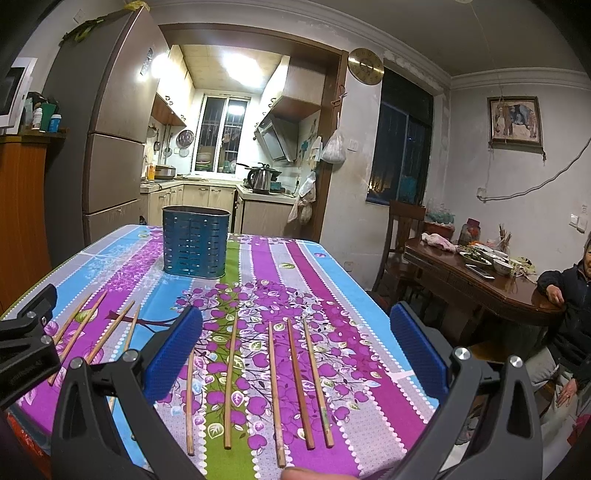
**Question:** Which is nearer in depth, the point at x=399, y=256 or the point at x=169, y=255?
**Answer:** point at x=169, y=255

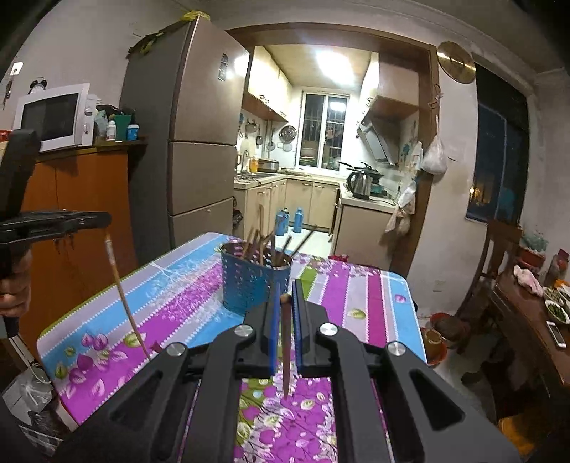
**Question:** Which is nearer in depth, the point at x=398, y=131 or the point at x=179, y=125?
**Answer:** point at x=179, y=125

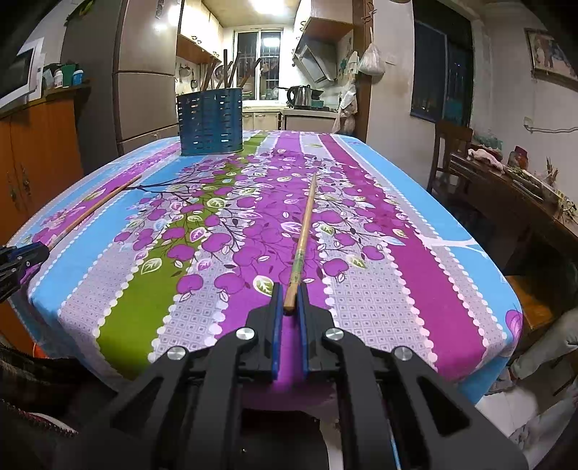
**Question:** Which is nearer in depth, the point at x=461, y=178 or the point at x=464, y=211?
**Answer:** point at x=461, y=178

